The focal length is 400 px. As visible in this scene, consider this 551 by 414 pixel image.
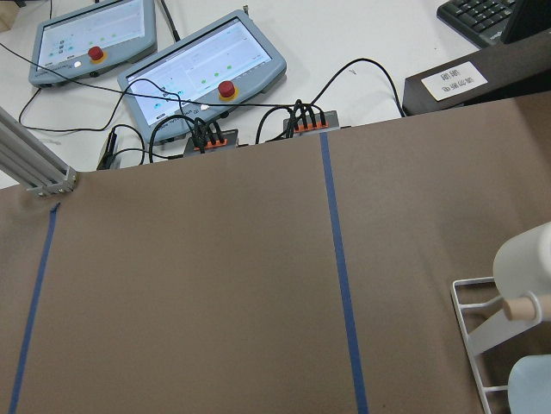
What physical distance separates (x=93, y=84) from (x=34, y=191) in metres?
0.378

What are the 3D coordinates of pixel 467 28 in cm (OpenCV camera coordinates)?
(34.0, -31.4, 70.5)

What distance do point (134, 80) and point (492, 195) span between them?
0.674 metres

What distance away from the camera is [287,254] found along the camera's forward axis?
48.0cm

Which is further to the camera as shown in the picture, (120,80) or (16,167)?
(120,80)

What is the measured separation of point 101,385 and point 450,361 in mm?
378

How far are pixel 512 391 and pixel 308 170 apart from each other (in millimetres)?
329

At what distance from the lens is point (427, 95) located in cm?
58.9

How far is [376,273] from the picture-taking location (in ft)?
1.467

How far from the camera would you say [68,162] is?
2.534ft

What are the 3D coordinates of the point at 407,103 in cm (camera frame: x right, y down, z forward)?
(21.1, -16.3, 63.9)

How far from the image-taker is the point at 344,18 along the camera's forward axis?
0.804 meters

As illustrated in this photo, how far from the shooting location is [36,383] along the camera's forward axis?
18.32 inches

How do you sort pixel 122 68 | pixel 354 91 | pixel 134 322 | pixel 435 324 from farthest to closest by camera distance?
pixel 122 68 > pixel 354 91 > pixel 134 322 > pixel 435 324

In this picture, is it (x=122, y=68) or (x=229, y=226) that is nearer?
(x=229, y=226)

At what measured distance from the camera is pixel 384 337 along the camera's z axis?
0.414 m

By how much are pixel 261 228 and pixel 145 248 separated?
155mm

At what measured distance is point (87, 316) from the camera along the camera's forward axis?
0.493 m

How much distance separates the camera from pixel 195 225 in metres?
0.523

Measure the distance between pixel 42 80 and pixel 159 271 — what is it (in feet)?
2.034

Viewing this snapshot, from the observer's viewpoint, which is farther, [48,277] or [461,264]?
[48,277]

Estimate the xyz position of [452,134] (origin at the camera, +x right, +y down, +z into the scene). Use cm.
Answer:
(22.6, -9.2, 51.1)

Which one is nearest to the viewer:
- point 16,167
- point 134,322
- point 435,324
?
point 435,324
